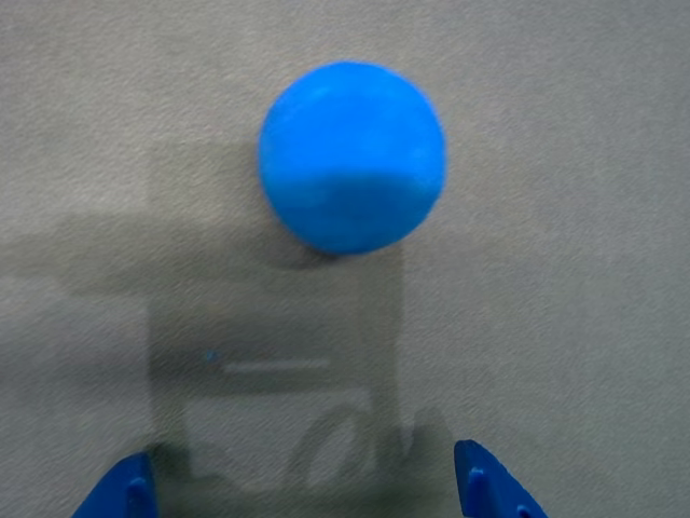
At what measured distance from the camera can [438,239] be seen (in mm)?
104

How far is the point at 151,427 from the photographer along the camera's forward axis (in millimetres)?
89

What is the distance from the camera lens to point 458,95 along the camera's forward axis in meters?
0.106

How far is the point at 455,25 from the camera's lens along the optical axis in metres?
0.107

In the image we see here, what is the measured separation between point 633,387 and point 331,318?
9.8 centimetres

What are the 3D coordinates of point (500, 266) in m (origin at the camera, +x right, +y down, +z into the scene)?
(0.045, 0.001, 0.108)

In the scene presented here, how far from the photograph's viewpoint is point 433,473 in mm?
102

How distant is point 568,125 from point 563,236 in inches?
1.33

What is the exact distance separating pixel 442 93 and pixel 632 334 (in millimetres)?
94

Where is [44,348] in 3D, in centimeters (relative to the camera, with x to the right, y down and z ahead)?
(-6.8, 1.9, 8.5)

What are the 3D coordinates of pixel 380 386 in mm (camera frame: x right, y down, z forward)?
(10, 33, 100)

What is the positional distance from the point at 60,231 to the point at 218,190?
0.036 m

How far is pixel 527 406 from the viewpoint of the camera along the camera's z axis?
10.9cm

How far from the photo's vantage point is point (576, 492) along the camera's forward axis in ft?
0.364

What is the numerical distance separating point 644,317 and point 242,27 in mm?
145

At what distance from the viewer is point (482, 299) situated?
10.7cm

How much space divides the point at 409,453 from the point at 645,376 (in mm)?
81

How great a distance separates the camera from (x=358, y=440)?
0.323 feet
